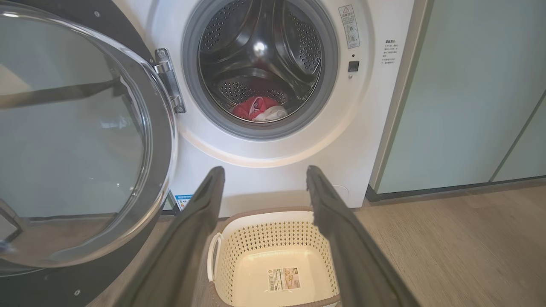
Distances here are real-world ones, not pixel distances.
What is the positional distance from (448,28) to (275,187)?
1.809 ft

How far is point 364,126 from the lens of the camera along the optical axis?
0.519m

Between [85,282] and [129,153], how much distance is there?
0.198 m

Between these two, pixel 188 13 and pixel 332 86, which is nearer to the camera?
pixel 188 13

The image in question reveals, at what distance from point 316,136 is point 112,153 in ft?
1.428

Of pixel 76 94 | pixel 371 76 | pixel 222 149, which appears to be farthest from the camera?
pixel 222 149

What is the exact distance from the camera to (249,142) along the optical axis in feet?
1.808

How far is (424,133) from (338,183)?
265mm

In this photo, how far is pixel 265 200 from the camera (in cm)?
65.9

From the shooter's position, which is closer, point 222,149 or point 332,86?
point 332,86

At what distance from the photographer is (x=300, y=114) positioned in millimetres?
523

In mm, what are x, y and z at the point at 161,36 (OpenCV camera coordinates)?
(-211, -213, 395)

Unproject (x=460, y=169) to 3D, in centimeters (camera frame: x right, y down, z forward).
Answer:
(59.0, 7.0, 63.3)

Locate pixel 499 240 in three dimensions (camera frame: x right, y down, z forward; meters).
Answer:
(0.680, 0.281, 0.582)

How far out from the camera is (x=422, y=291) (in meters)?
0.494

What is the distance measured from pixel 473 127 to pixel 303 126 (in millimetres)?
469

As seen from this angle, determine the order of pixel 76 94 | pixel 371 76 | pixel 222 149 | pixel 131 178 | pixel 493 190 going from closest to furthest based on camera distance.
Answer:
pixel 76 94 → pixel 131 178 → pixel 371 76 → pixel 222 149 → pixel 493 190

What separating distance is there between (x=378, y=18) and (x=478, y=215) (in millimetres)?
736

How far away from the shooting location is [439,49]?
431 millimetres

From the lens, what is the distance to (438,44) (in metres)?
0.425

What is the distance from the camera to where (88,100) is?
0.924 ft

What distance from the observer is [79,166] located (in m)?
0.288

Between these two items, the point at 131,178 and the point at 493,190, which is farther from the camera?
the point at 493,190
